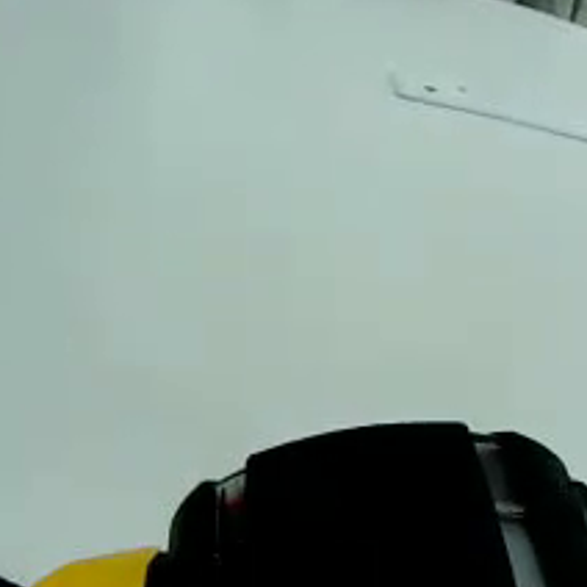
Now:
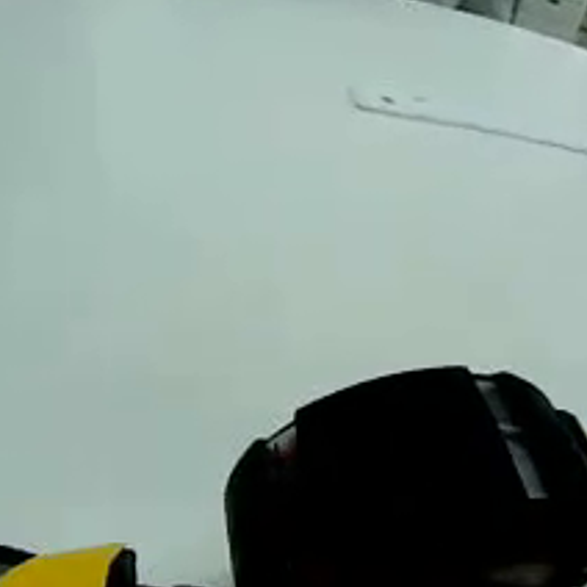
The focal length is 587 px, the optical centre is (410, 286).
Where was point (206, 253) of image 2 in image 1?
[221, 245]
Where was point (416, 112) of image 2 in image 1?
[465, 106]
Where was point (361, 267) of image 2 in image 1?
[388, 269]
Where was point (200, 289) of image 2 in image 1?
[209, 284]
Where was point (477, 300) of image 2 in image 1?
[512, 313]
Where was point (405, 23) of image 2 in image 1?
[462, 15]
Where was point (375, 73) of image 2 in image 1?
[424, 63]
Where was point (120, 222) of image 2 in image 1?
[134, 208]
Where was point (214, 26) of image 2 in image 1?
[261, 8]
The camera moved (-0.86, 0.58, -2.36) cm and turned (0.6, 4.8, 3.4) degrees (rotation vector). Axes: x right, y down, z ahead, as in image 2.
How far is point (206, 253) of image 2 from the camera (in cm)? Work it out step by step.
Match in image 1: (221, 245)
Lens distortion: too large to triangulate
Depth ≈ 26.3 cm
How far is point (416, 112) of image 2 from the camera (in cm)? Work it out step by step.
Match in image 1: (465, 106)
Lens distortion: too large to triangulate
Depth ≈ 49.3 cm
